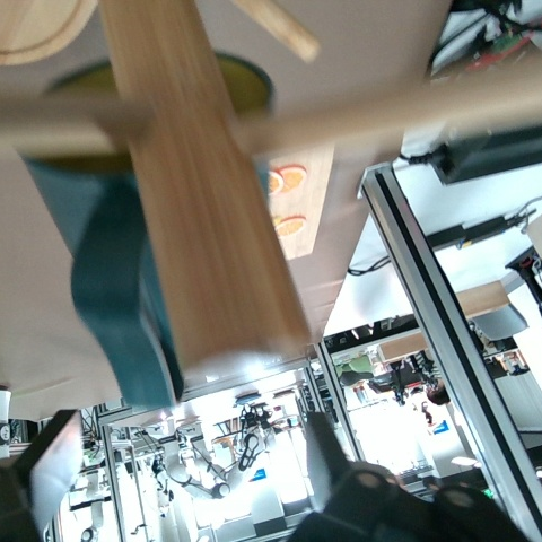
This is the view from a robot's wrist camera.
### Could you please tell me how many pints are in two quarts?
Four pints

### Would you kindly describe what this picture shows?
A robot gripper's camera looks past a wooden bar with a crosspiece and a teal mug on a tabletop, with metal framing and a busy, brightly lit robotics workspace in the background.

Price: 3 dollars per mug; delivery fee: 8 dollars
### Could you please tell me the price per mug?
3 dollars per mug

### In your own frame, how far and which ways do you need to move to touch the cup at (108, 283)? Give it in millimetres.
left: 17mm / up: 65mm / back: 48mm

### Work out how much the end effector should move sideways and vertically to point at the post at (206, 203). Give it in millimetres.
right: 8mm / up: 82mm

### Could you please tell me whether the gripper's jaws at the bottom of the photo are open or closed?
They are open

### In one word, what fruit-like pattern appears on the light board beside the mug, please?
Oranges

